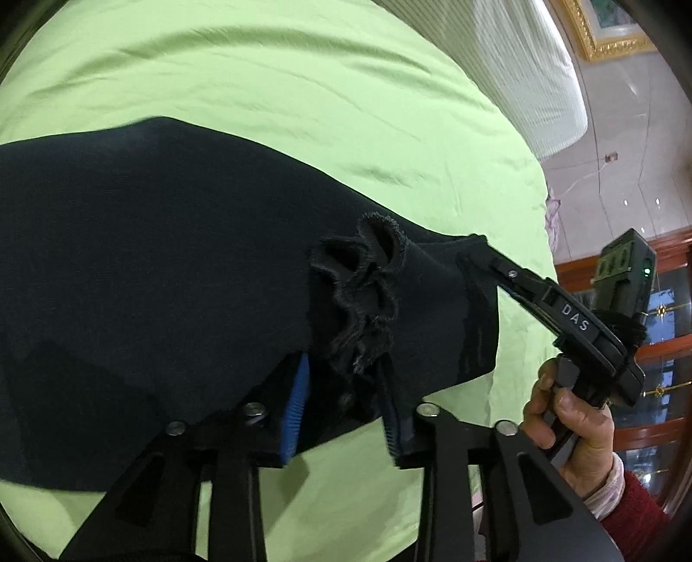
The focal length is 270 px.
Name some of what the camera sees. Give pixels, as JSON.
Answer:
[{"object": "wooden glass-fronted cabinet", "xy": [666, 328]}]

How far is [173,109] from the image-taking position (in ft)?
0.368

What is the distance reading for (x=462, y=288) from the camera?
19.5cm

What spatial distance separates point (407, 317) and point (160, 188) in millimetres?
155

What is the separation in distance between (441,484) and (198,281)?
11.2cm

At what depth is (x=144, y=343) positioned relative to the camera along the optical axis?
87 mm

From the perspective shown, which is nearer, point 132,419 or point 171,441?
point 171,441

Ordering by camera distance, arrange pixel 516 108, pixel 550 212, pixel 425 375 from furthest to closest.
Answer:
pixel 550 212 > pixel 516 108 > pixel 425 375

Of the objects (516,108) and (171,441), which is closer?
(171,441)

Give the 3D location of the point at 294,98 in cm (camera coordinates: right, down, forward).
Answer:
(-3.5, -14.1, 16.2)

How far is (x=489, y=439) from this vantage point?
2.41 inches

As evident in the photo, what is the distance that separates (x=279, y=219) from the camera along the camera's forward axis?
0.126 metres

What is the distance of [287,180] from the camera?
0.130 metres

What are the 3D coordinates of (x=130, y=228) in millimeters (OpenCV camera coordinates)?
(-90, -25, 86)

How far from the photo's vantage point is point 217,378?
103mm

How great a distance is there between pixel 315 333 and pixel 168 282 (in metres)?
0.072

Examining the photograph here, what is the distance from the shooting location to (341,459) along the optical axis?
0.144 m

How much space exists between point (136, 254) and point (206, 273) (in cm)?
3.4
